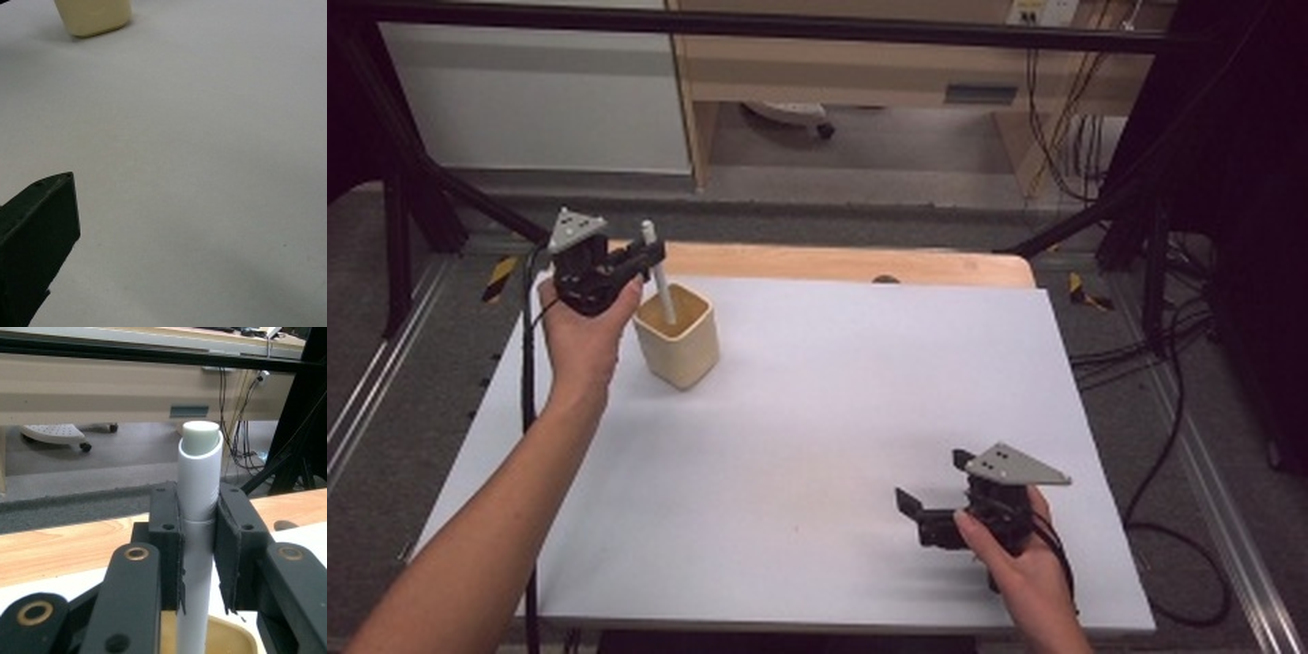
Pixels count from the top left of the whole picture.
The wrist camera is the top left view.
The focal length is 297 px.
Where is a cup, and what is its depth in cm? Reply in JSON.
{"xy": [94, 15], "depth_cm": 33.7}
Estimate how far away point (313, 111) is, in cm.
21.2
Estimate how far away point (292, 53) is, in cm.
26.9
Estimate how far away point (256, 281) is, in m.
0.136
